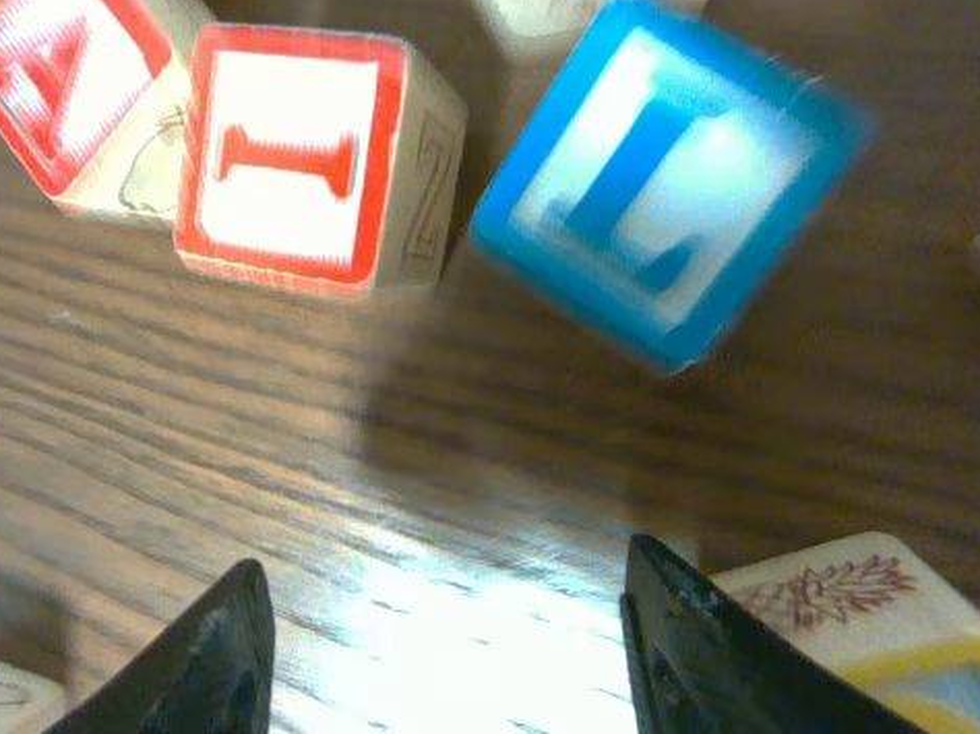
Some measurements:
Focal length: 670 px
Question: teleop check: sideways distance from claw to the red-framed cube at x=73, y=54?
(a) right: 2 in (b) left: 2 in
Answer: (b) left: 2 in

Question: How far in front of the end effector tip, along its axis, is the red-framed cube at x=73, y=54?
(a) 2 in (b) 1 in
Answer: (b) 1 in

